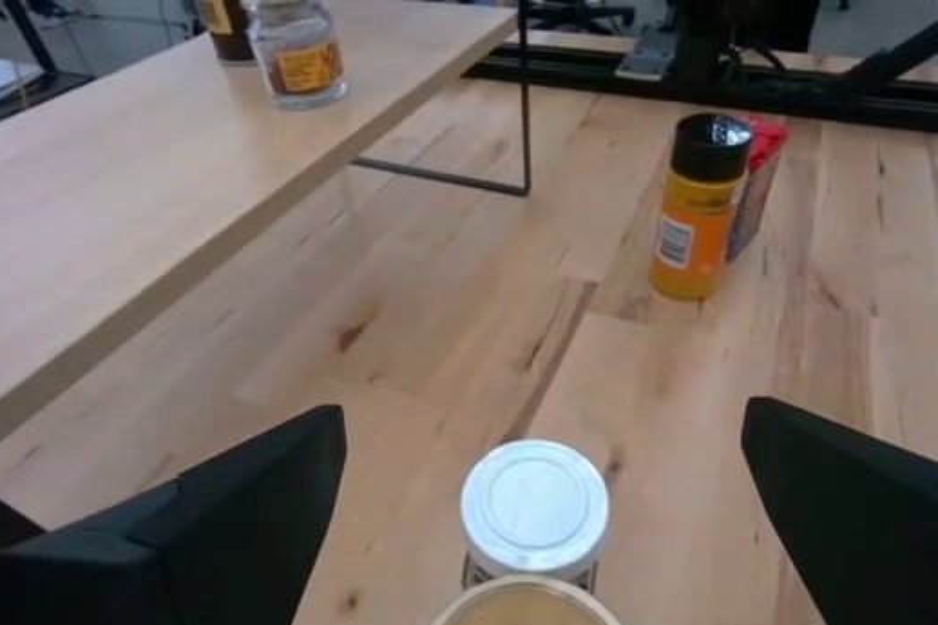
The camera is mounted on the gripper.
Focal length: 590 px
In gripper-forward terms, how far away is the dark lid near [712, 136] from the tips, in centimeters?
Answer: roughly 25.3 cm
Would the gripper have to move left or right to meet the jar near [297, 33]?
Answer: left
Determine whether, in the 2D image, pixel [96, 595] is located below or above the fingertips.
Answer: below
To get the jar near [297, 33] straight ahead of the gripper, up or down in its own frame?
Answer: up
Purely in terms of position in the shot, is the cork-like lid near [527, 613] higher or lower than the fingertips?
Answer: lower
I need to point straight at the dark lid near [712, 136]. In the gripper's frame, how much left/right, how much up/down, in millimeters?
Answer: 113 mm right, then 46 mm up
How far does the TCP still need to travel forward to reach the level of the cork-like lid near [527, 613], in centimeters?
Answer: roughly 2.0 cm
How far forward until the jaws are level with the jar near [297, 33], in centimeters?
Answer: roughly 21.0 cm
